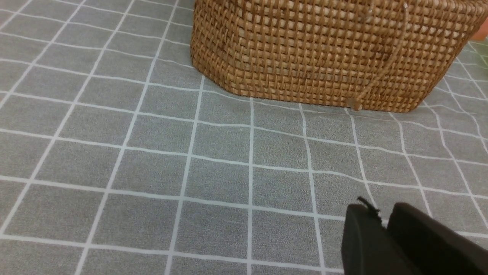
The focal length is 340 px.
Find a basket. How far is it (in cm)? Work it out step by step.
Location: (323, 54)
Edge pixels: (190, 56), (456, 56)
Apparent size = 456 − 190 = 266 px
True size ≈ 25.0 cm
Depth = focal length × true size / apparent size = 340 × 25.0 / 266 = 32.0 cm
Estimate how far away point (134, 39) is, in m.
0.364
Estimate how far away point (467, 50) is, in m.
0.520
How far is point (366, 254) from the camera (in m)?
0.082
